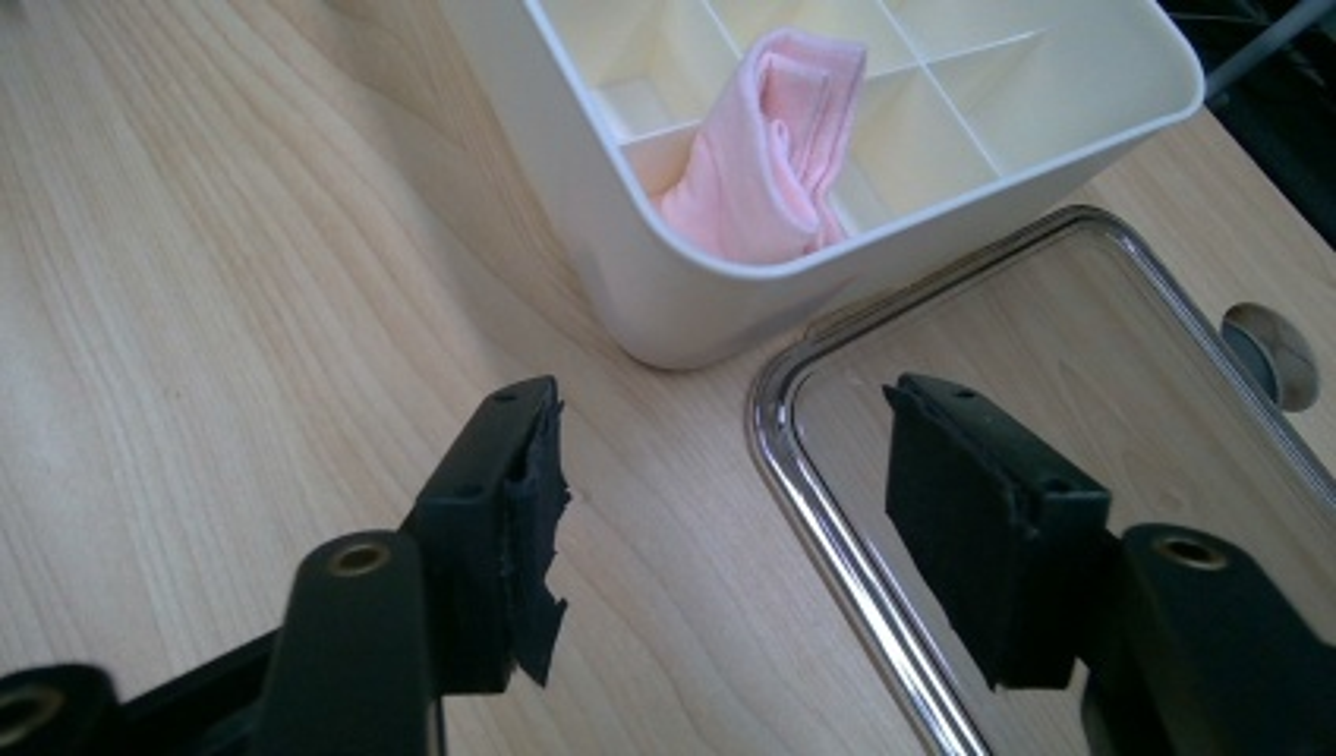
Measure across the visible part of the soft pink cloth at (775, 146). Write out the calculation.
Actual size ~ 4.1 cm
Opposite edges: (696, 137), (843, 155)
Size in the image = sqrt((843 - 696)**2 + (155 - 137)**2) = 148 px
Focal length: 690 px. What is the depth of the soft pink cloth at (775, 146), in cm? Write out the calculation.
Distance = focal length * actual size / size in the image = 690 * 4.1 / 148 = 19.1 cm
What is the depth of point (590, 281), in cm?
20.3
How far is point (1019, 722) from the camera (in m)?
0.204
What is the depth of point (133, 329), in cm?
18.4
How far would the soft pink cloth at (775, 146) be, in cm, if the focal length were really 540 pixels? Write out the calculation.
Distance = focal length * actual size / size in the image = 540 * 4.1 / 148 = 15.0 cm
